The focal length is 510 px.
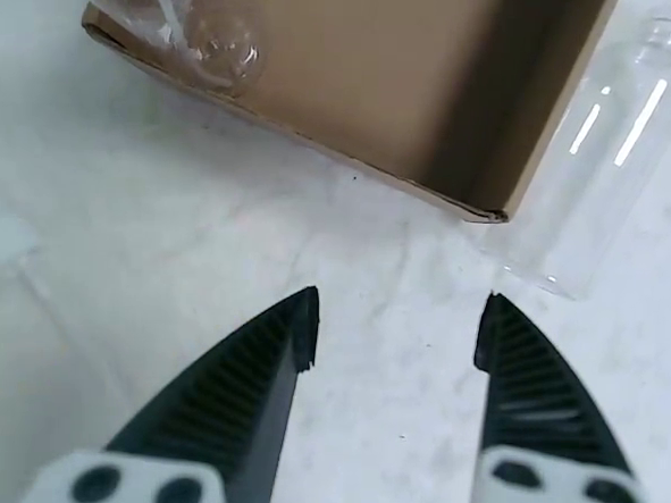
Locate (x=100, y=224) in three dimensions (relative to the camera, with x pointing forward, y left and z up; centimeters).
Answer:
(23.5, 10.5, 1.2)

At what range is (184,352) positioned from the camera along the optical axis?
0.765ft

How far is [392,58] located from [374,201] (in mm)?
64

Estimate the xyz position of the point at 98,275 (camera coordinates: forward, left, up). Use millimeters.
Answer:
(234, 106, -11)

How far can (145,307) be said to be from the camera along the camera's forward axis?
234 mm

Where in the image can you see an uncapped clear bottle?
[603,151]

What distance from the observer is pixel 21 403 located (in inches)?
9.29

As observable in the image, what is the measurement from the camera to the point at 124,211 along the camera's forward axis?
9.23 inches

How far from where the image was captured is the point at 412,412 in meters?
0.231

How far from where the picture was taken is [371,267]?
231mm

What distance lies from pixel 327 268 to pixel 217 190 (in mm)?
61

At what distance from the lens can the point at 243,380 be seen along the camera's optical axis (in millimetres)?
103

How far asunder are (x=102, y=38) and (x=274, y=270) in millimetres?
111

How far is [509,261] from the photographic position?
22.9 centimetres

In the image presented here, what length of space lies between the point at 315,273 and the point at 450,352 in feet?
0.233
